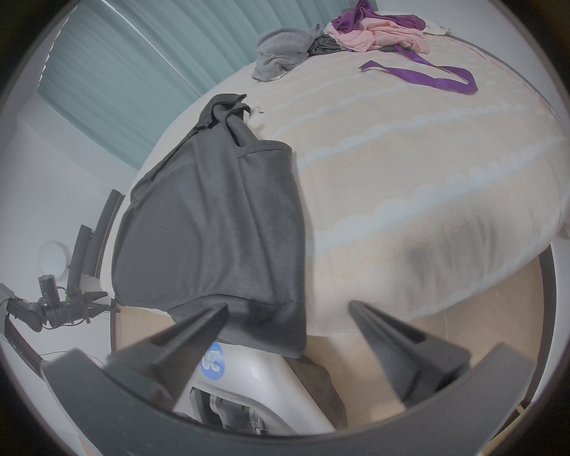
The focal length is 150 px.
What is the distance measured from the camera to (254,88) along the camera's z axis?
30.8 cm

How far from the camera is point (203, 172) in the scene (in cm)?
20.7

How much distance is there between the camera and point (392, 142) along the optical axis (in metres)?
0.103

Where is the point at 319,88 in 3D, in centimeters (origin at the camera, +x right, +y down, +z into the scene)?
(5.4, -21.7, 18.4)

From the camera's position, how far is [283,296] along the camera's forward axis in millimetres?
97

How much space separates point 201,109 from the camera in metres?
0.520

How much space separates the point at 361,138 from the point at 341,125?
3.1 centimetres

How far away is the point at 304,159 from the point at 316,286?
11.1cm

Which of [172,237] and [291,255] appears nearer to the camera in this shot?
[291,255]

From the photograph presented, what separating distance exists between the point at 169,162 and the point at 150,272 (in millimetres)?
300

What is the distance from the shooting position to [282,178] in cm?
13.0

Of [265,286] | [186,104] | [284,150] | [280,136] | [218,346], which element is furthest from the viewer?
[186,104]

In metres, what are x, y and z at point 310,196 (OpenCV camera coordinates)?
(0.021, -0.025, 0.118)

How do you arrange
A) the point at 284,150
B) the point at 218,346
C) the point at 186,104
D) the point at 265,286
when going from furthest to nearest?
the point at 186,104
the point at 218,346
the point at 284,150
the point at 265,286

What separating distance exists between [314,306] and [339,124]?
0.553 feet

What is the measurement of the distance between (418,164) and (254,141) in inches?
6.22

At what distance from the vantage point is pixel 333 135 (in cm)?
13.3

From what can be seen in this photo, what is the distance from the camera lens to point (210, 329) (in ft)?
0.245

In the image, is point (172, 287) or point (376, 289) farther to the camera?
point (172, 287)

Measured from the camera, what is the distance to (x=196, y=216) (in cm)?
17.2

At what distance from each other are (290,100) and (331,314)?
281 millimetres

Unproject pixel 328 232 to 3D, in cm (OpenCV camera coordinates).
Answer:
(3.0, 0.2, 10.2)

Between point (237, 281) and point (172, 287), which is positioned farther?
point (172, 287)
